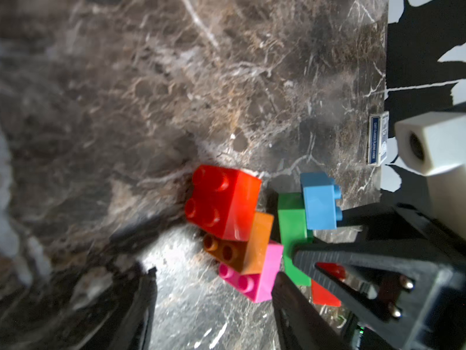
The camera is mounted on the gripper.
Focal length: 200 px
Prompt: What's the fingertip-to-target distance if the target is the long green brick @ (x=291, y=224)?
A. 5.6 in
B. 3.3 in
Response: B

